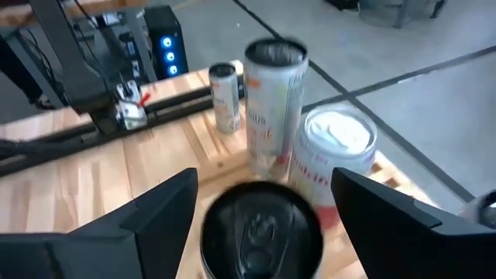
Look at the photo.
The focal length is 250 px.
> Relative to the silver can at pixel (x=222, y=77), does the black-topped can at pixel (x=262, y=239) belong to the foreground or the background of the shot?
The foreground
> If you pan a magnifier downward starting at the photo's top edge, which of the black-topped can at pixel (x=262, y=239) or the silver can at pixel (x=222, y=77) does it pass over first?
The silver can
